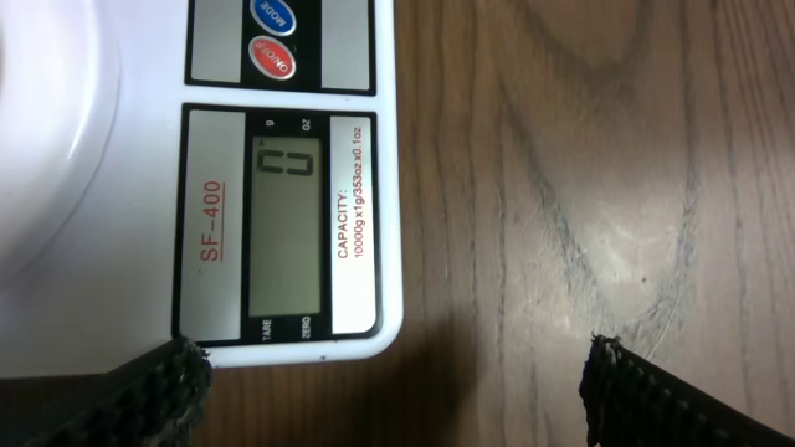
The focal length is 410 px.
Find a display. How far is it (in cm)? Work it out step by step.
Position in the image: (286, 252)
Edge pixels: (285, 138), (285, 314)
Span in pixels = 314 − 138 = 176 px
Physical span ≈ 5.2 cm
Distance = focal length × physical span / span in pixels = 410 × 5.2 / 176 = 12.1 cm
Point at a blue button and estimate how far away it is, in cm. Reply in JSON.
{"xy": [280, 20], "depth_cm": 12.7}
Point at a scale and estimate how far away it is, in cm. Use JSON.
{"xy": [200, 227], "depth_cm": 11.2}
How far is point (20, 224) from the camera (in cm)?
9.6
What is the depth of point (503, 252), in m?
0.138
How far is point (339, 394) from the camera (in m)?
0.127
